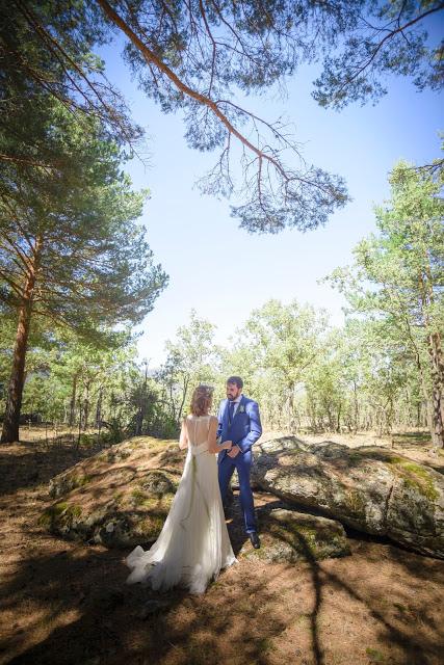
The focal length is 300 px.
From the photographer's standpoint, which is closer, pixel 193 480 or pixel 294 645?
pixel 294 645

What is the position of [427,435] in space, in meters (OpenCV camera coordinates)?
(16.92, 8.50, 24.73)

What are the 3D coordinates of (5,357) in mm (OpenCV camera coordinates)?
(-15940, 1878, 22188)

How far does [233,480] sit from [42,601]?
13.6ft

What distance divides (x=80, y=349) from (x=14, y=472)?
11.1 m

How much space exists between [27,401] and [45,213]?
73.7 ft

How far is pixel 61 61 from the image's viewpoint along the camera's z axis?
5.70 m

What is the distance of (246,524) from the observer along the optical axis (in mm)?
4609

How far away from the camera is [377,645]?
9.41 feet

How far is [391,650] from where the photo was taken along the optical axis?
2.80m

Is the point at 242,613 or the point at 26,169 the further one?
the point at 26,169

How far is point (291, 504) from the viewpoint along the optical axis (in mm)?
5797

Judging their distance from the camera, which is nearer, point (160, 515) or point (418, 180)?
point (160, 515)

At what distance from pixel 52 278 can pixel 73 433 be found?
956 centimetres

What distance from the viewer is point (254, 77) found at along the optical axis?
6129 millimetres

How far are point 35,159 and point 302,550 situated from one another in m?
9.35

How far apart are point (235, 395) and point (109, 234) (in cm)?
975

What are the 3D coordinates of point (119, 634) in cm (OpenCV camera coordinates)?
(-102, 299, 298)

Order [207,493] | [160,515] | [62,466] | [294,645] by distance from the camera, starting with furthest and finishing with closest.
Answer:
[62,466], [160,515], [207,493], [294,645]

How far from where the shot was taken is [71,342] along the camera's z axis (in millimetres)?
14961

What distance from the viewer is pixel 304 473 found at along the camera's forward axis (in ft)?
17.7

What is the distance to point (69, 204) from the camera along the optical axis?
9500 mm

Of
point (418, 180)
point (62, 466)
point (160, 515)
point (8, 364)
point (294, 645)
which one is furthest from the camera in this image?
point (8, 364)
